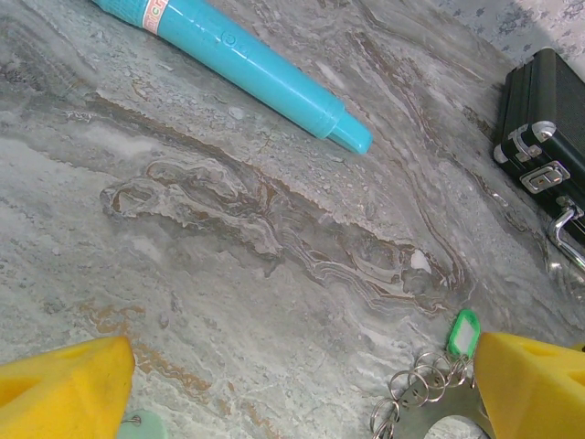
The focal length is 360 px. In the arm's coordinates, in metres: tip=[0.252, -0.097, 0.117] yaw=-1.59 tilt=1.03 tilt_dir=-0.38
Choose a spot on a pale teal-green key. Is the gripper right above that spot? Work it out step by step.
Pale teal-green key: pixel (142, 426)
Where the gripper would land: (195, 378)
Gap right in the image ~ -0.021 m
Gap up in the image ~ -0.020 m
Image right, in the arm's axes = (cos(yaw), sin(yaw)) = (cos(-1.59), sin(-1.59)) = (-0.019, -1.000)
Image up, in the arm's axes = (-sin(yaw), cos(yaw)) = (1.000, -0.019)
Move = gap right * image right + gap up * image up = -0.021 * (-0.019, -1.000) + (-0.020) * (1.000, -0.019) = (-0.020, 0.021) m
Target = tip + move = (0.252, -0.097) + (-0.020, 0.021) = (0.232, -0.076) m
Distance to move = sqrt((-0.020)**2 + 0.021**2) = 0.029 m
Lined up (within 0.02 m)? 0.029 >= 0.02, so no
